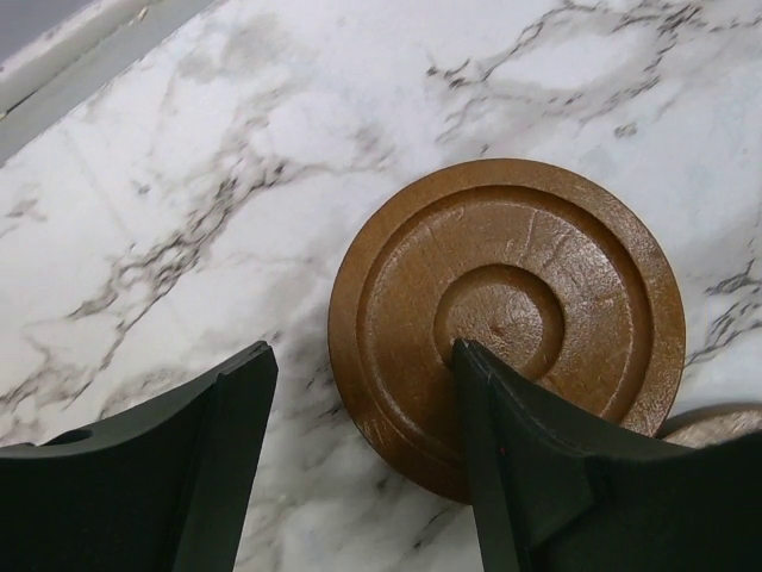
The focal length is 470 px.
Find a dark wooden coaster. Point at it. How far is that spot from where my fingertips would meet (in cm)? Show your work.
Where the fingertips would meet: pixel (362, 350), depth ≈ 14.9 cm
Dark wooden coaster: pixel (512, 255), depth ≈ 14.8 cm
Ahead = object depth − fingertip depth = 14.8 − 14.9 = -0.1 cm
Right of the fingertips ≈ 4.8 cm
Down from the fingertips ≈ -3.0 cm
Straight-line distance = √(ahead² + right² + down²) = √((-0.1)² + 4.8² + (-3.0)²) = 5.7 cm
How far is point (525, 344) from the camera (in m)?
0.148
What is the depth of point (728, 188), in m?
0.152
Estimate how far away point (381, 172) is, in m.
0.167
